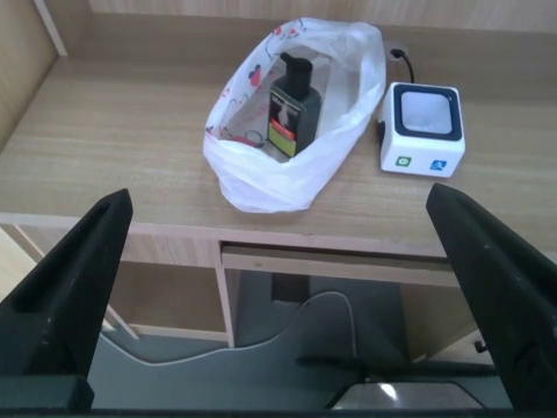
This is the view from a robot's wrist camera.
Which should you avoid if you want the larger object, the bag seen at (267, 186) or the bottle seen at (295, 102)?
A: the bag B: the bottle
B
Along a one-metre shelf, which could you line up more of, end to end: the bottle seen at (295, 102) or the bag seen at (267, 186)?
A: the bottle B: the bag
A
